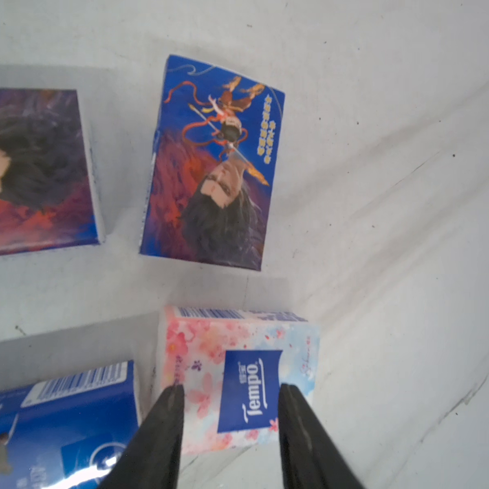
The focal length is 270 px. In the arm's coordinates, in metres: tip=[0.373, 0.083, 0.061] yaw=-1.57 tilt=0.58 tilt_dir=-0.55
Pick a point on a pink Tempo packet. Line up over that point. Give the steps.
Pink Tempo packet: at (231, 335)
Going straight down, the gripper lands at: (221, 380)
Error right in the image: about 0.005 m
Error up in the image: about 0.016 m
Image right, in the arm's axes = (cos(yaw), sin(yaw)) = (cos(-1.57), sin(-1.57)) = (0.001, -1.000)
Image up, in the arm's axes = (-sin(yaw), cos(yaw)) = (1.000, 0.001)
Move = error right * image right + error up * image up = 0.005 * (0.001, -1.000) + 0.016 * (1.000, 0.001) = (0.016, -0.005) m
Goal = tip + move = (0.373, 0.083) + (0.016, -0.005) = (0.389, 0.078) m
Length of the move = sqrt(0.016^2 + (-0.005)^2) = 0.017 m
Lined up already (within 0.02 m)? 0.017 < 0.02, so yes
